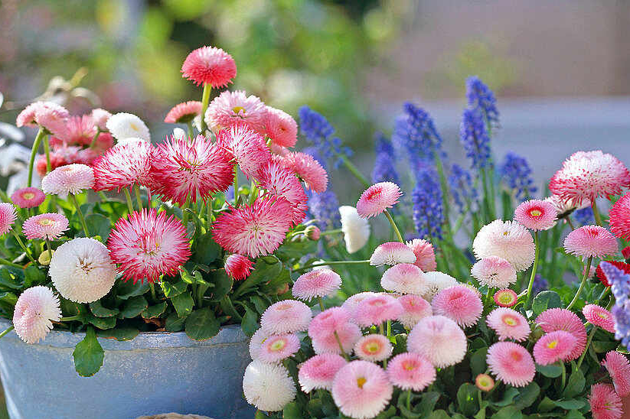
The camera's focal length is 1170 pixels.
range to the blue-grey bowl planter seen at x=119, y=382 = 39.9 inches
